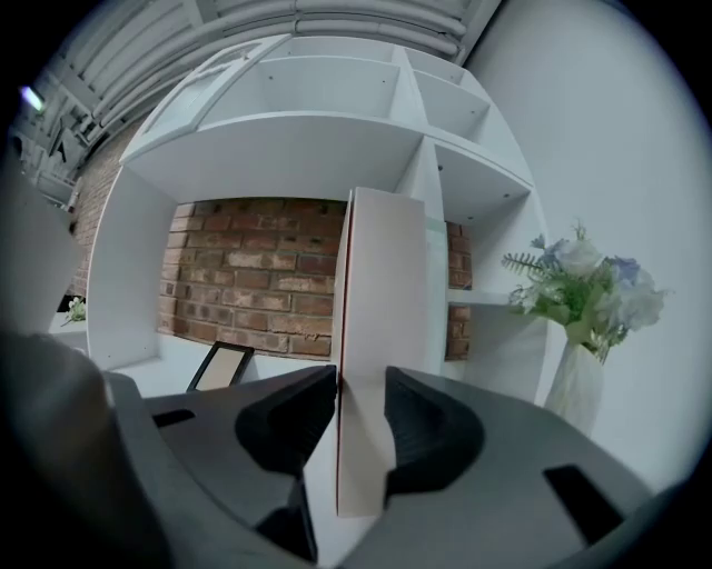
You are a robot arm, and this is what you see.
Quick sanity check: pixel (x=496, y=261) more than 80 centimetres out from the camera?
No
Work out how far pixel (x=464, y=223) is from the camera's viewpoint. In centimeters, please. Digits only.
44.2
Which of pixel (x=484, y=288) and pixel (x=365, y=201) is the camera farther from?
pixel (x=484, y=288)
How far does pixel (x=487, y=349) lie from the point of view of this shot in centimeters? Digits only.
35.6
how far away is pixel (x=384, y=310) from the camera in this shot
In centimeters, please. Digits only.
10.6
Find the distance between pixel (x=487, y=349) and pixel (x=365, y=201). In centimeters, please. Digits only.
46.4
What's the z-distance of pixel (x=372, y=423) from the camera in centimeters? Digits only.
10.2
